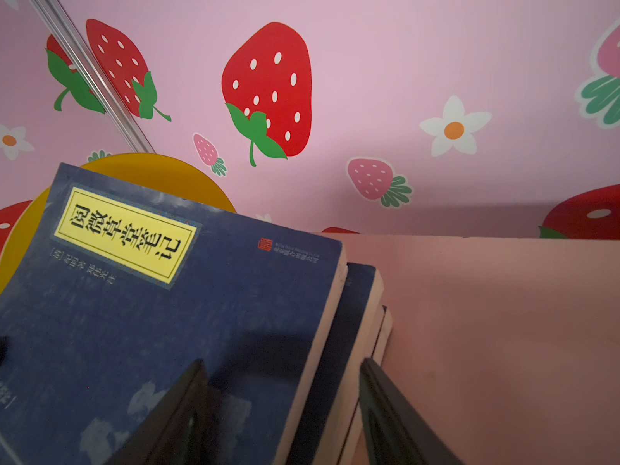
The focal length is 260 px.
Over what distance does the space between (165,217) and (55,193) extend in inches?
3.41

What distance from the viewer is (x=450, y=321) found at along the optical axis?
13.9 centimetres

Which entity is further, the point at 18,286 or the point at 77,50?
the point at 77,50

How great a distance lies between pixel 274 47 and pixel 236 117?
5.39 inches

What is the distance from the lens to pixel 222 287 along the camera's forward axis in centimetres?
11.8

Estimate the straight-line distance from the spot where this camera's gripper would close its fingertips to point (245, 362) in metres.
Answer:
0.01

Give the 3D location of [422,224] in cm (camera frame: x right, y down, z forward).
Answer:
(15.9, -1.0, 39.5)

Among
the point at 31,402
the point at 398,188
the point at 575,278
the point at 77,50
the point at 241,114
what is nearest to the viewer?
the point at 31,402

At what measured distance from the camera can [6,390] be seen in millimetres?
111

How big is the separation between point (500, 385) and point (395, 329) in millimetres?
45

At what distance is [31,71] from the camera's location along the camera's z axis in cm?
45.5

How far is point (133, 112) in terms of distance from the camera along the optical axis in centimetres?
57.2

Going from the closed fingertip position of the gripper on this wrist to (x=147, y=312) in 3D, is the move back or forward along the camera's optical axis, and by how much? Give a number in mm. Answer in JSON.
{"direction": "forward", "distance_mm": 25}

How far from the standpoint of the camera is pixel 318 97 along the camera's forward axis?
1.149 feet

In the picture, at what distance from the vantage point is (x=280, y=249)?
0.12m

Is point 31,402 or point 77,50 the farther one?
point 77,50

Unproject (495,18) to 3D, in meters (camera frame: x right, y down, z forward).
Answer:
(0.156, -0.170, 0.234)

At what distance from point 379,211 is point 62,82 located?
0.69 metres

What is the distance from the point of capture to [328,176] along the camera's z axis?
1.388 feet

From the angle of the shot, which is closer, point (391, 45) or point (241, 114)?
point (391, 45)

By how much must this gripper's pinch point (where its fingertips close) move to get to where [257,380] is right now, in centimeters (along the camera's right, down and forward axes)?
(-0.8, 0.2, 0.0)

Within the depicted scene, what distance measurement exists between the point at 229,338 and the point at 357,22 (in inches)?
12.43

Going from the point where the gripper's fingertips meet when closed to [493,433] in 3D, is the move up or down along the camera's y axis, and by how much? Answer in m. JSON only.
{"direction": "down", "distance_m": 0.019}

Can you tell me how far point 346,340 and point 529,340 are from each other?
0.08m

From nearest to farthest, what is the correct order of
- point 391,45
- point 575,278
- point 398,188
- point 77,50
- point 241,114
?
point 575,278
point 391,45
point 398,188
point 241,114
point 77,50

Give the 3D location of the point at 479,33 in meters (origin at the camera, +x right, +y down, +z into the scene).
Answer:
(0.149, -0.165, 0.245)

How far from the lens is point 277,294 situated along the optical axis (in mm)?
109
